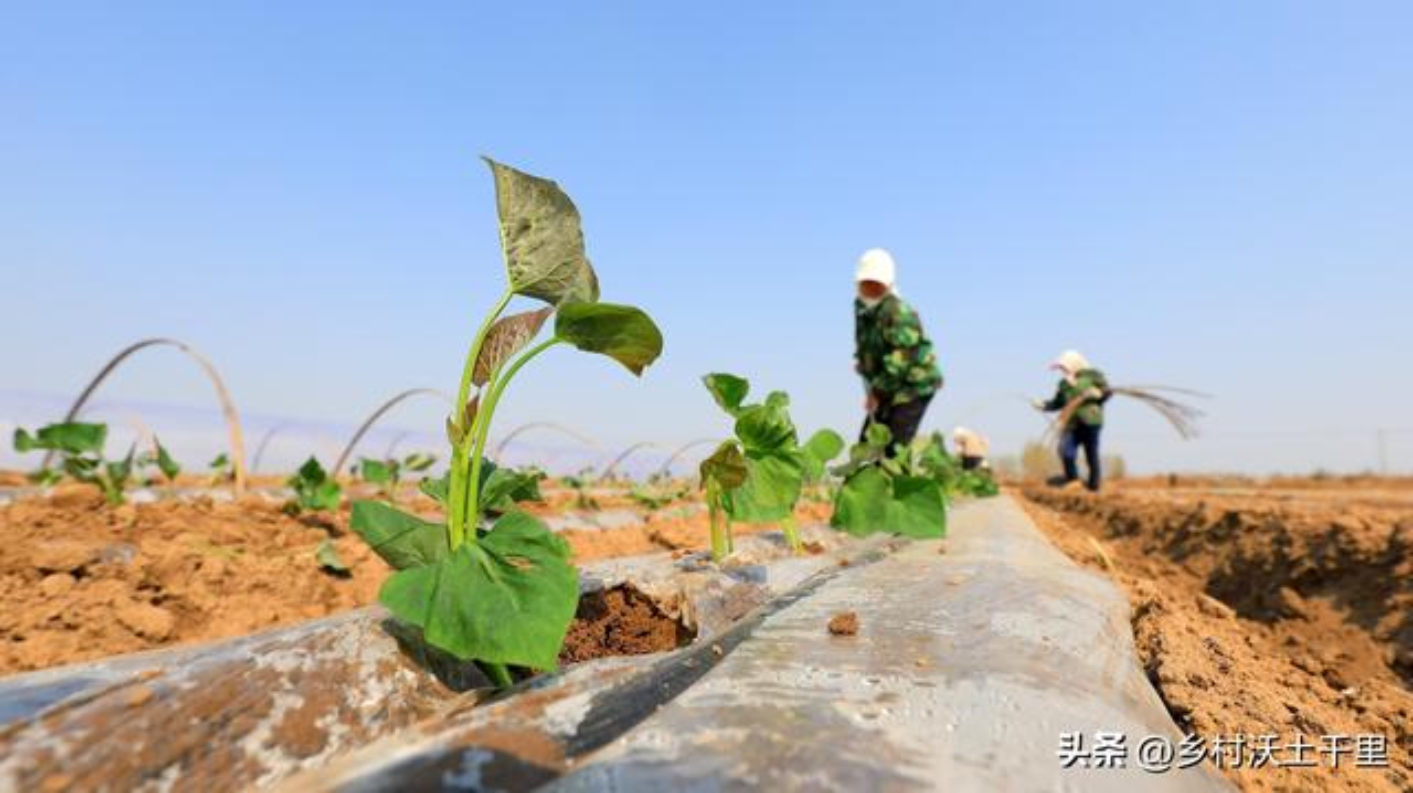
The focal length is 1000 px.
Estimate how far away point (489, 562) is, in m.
0.44
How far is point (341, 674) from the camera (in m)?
0.45
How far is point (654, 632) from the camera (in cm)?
62.9
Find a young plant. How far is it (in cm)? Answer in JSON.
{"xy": [484, 535], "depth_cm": 50.1}
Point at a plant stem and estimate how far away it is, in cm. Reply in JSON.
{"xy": [458, 418], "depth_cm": 49.6}
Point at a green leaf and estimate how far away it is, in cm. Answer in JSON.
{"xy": [493, 595], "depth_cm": 43.1}
